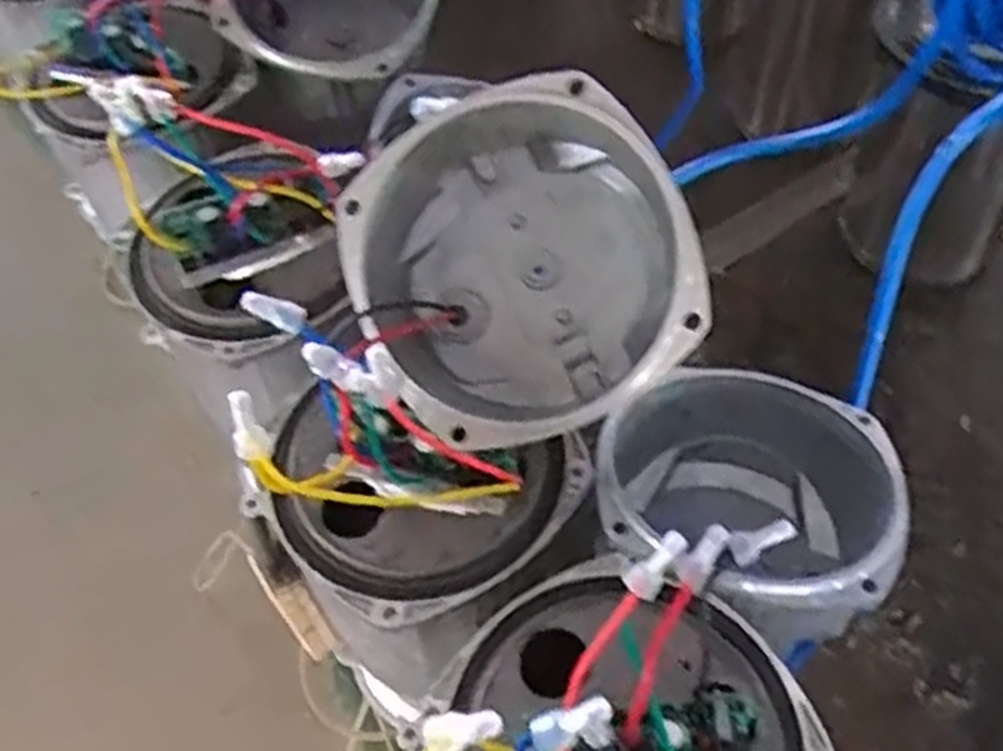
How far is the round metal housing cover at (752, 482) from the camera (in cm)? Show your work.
Opposite edges: (598, 511), (910, 511)
True size ≈ 14.6 cm
Size in the image = 910 - 598 = 312 px
Focal length ≈ 970 px
Depth = focal length × true size / size in the image = 970 × 14.6 / 312 = 45.4 cm
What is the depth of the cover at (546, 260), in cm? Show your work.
Opposite edges: (431, 114), (597, 421)
True size ≈ 14.8 cm
Size in the image = √((597 - 431)² + (421 - 114)²) = 349 px
Depth = focal length × true size / size in the image = 970 × 14.8 / 349 = 41.1 cm
